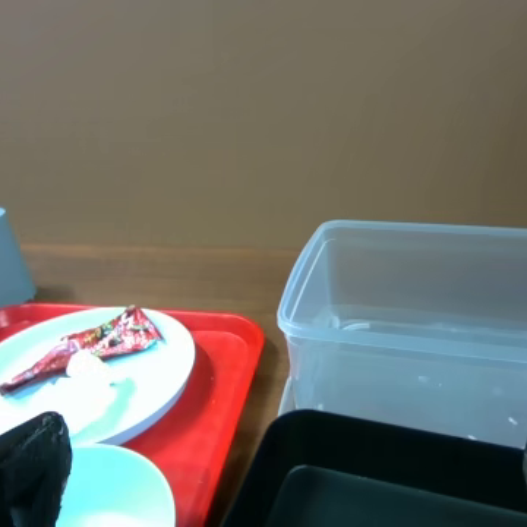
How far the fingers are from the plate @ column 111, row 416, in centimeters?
29.7cm
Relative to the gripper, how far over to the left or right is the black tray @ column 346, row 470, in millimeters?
31mm right
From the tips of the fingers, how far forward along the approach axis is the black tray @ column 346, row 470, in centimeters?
15.1cm
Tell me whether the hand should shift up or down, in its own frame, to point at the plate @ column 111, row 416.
down
